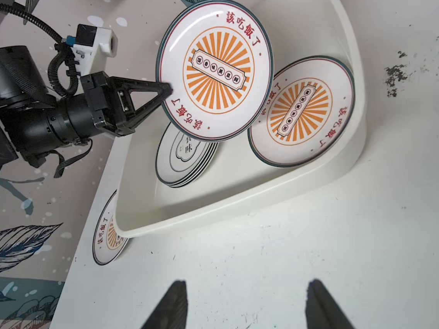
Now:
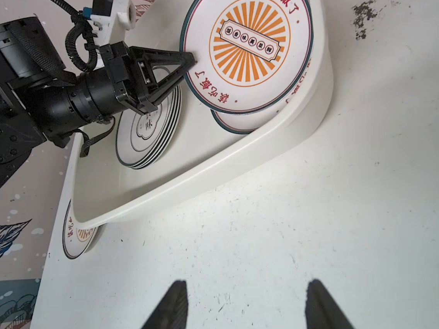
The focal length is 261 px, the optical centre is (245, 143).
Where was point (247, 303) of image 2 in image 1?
[274, 324]
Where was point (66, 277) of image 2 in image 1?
[92, 282]
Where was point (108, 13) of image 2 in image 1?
moved
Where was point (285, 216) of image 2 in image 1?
[315, 246]
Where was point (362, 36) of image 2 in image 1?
[393, 95]
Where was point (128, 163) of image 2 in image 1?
[167, 181]
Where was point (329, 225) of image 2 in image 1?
[357, 259]
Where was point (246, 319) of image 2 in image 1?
out of view
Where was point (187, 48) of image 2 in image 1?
moved
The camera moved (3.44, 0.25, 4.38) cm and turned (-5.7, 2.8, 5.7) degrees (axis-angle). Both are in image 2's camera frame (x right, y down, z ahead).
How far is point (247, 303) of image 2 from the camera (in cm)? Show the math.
In image 1: (274, 324)
Lens distortion: small, but non-square pixels can throw off triangulation
Depth by eye ≈ 28.1 cm
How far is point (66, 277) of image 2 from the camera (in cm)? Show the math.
In image 1: (92, 282)
Lens distortion: small, but non-square pixels can throw off triangulation
Depth by eye ≈ 56.0 cm
